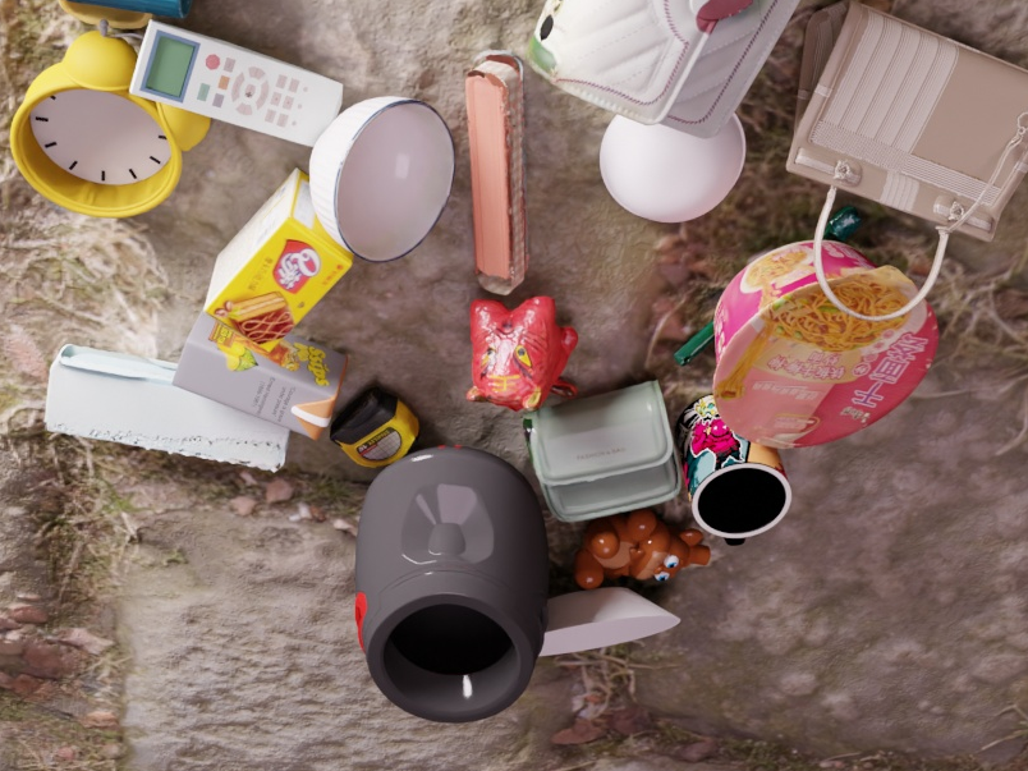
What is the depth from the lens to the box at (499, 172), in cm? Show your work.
Edge pixels: (493, 51), (498, 295)
True size across the line of sight ≈ 18.2 cm
Apparent size = sqrt((498 - 493)^2 + (295 - 51)^2) = 244 px
Focal length ≈ 1170 px
Depth = focal length * true size / apparent size = 1170 * 18.2 / 244 = 87.3 cm
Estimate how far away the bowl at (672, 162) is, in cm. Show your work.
Edge pixels: (599, 163), (744, 163)
True size across the line of sight ≈ 10.7 cm
Apparent size = 744 - 599 = 145 px
Depth = focal length * true size / apparent size = 1170 * 10.7 / 145 = 86.3 cm
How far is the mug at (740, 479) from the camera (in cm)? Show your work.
Edge pixels: (700, 398), (757, 535)
True size across the line of sight ≈ 12.8 cm
Apparent size = sqrt((757 - 700)^2 + (535 - 398)^2) = 148 px
Depth = focal length * true size / apparent size = 1170 * 12.8 / 148 = 101.2 cm
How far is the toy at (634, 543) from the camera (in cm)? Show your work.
Edge pixels: (573, 565), (711, 551)
True size across the line of sight ≈ 12.7 cm
Apparent size = sqrt((711 - 573)^2 + (565 - 551)^2) = 139 px
Depth = focal length * true size / apparent size = 1170 * 12.7 / 139 = 106.9 cm
